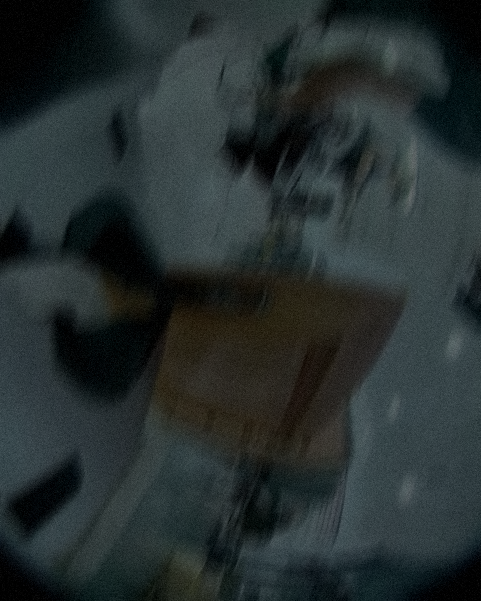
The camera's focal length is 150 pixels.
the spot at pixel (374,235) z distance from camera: 10.4 ft
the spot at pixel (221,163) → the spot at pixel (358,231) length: 16.9 ft
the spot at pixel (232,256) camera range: 4.5 ft
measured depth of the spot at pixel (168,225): 2.3 ft
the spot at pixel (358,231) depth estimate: 13.0 ft
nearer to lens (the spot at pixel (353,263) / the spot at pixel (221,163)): the spot at pixel (221,163)
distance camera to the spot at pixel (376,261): 8.5 ft
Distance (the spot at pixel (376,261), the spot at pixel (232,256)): 10.9 ft
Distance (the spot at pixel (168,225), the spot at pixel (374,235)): 16.4 ft
